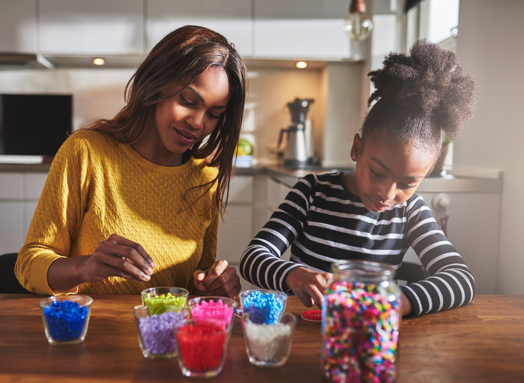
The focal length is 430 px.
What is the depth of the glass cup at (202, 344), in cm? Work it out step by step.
Edges: (202, 318), (203, 378)
True size ~ 7.5 cm
Size in the image = sqrt((203 - 202)**2 + (378 - 318)**2) = 60 px
Depth = focal length * true size / size in the image = 430 * 7.5 / 60 = 53.8 cm
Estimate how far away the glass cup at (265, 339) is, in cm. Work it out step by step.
Edges: (241, 322), (296, 322)
True size ~ 7.3 cm
Size in the image = 296 - 241 = 55 px
Depth = focal length * true size / size in the image = 430 * 7.3 / 55 = 57.1 cm
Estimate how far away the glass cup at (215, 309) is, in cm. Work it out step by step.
Edges: (188, 304), (234, 312)
True size ~ 7.3 cm
Size in the image = sqrt((234 - 188)**2 + (312 - 304)**2) = 47 px
Depth = focal length * true size / size in the image = 430 * 7.3 / 47 = 66.8 cm
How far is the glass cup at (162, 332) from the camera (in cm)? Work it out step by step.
Edges: (134, 314), (187, 314)
True size ~ 7.4 cm
Size in the image = 187 - 134 = 53 px
Depth = focal length * true size / size in the image = 430 * 7.4 / 53 = 60.0 cm
